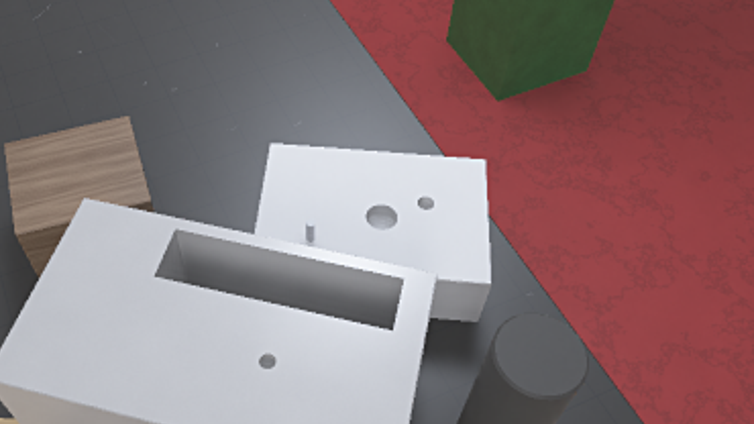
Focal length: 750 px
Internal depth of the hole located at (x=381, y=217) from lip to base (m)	0.007
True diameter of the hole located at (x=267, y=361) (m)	0.006
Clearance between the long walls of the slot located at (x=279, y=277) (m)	0.024
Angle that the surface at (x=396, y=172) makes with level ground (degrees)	0
